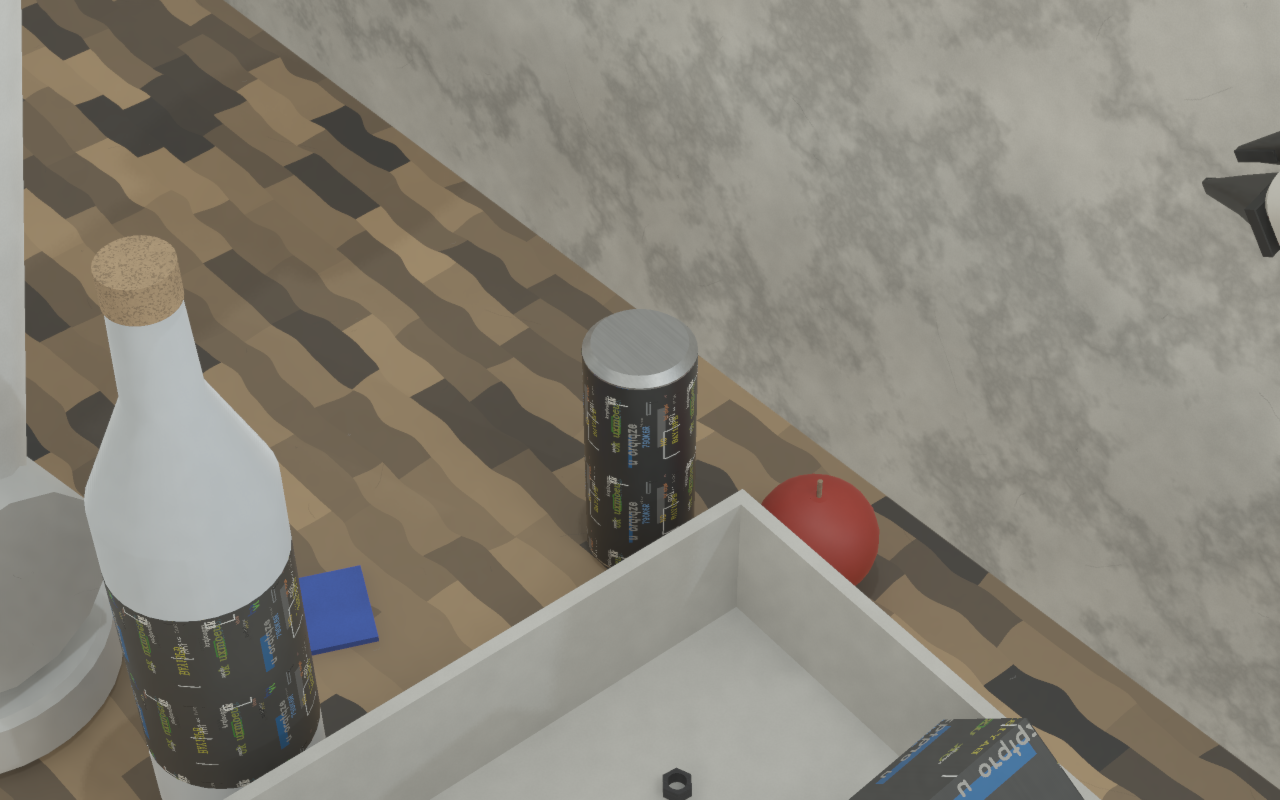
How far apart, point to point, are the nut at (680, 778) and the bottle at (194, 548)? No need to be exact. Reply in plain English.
The distance of the nut at (680, 778) from the bottle at (194, 548) is about 10 in.

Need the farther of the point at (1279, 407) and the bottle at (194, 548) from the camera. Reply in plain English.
Depth comparison of the point at (1279, 407) and the bottle at (194, 548): the farther is the point at (1279, 407).

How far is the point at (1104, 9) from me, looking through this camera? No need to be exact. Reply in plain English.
The estimated depth of the point at (1104, 9) from the camera is 43 in.

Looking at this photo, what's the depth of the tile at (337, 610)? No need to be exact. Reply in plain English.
The estimated depth of the tile at (337, 610) from the camera is 41 in.

